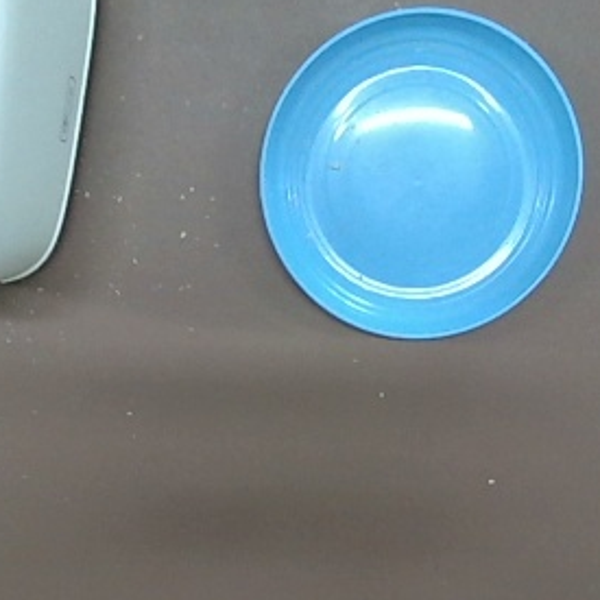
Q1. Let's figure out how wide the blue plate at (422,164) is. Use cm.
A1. I'd estimate 19.7 cm.

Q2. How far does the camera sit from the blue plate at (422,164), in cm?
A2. I'd say 53.4 cm.

